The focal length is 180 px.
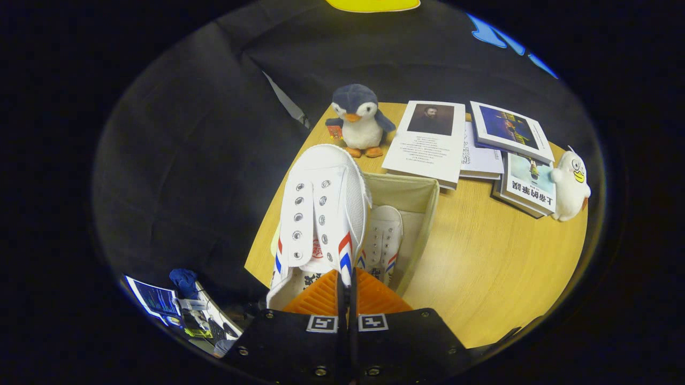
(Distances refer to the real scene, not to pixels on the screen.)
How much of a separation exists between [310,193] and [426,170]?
0.263 m

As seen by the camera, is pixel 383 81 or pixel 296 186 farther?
pixel 383 81

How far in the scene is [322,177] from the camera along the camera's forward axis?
148 mm

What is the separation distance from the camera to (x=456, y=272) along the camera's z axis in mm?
293

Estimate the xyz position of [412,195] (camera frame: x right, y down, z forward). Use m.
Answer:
(0.106, -0.008, 0.279)

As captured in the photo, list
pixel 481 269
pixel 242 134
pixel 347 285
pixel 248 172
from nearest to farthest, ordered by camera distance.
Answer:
1. pixel 347 285
2. pixel 481 269
3. pixel 242 134
4. pixel 248 172

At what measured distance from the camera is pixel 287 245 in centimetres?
13.4

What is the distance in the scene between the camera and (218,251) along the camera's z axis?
0.746 meters

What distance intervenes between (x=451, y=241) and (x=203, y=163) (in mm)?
979

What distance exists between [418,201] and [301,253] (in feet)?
0.775

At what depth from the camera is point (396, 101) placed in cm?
55.9

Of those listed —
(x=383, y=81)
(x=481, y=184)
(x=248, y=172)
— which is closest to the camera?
(x=481, y=184)

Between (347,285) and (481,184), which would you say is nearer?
(347,285)

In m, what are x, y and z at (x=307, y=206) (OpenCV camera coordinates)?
(-0.034, 0.007, 0.142)

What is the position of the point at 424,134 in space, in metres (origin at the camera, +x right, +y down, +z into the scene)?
(0.176, -0.173, 0.357)

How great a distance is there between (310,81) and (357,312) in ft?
2.849

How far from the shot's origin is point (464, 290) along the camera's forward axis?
26.8 cm

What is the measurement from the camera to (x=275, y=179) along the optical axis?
0.963 meters

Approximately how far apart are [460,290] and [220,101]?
1.136 meters

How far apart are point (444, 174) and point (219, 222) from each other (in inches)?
38.97

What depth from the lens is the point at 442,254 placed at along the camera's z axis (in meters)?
0.323

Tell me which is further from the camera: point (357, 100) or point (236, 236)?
point (236, 236)

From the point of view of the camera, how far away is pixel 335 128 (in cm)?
43.7
